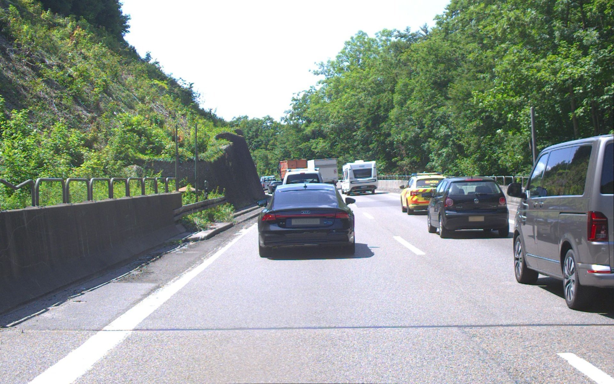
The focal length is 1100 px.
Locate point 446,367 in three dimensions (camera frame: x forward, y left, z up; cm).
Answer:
(895, -115, -145)

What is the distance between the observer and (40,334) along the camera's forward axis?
11.0 m

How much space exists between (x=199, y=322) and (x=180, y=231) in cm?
1565

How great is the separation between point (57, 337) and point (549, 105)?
36.9 m

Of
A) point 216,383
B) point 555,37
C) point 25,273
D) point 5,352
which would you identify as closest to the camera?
point 216,383

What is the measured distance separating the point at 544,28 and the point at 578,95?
12.3 feet

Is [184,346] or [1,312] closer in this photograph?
[184,346]

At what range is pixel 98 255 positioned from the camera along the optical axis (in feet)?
58.8

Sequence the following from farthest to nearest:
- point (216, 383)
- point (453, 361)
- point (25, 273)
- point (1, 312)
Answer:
point (25, 273) → point (1, 312) → point (453, 361) → point (216, 383)

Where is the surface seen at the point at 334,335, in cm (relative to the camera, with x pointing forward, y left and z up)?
(1072, -28, -143)

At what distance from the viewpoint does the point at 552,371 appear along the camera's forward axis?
867 cm

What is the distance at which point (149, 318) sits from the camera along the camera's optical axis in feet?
39.9

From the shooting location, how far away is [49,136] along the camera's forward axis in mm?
39600

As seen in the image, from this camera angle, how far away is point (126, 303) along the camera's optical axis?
13847mm

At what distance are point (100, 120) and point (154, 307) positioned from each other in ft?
116

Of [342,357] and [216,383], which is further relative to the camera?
[342,357]

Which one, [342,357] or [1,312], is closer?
[342,357]

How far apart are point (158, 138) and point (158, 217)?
24298 mm

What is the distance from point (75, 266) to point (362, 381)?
348 inches

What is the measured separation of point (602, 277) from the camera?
445 inches

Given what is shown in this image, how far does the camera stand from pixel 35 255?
14097mm

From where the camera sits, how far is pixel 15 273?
43.1 ft

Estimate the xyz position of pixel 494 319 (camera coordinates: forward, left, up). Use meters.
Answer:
(11.69, -2.02, -1.39)
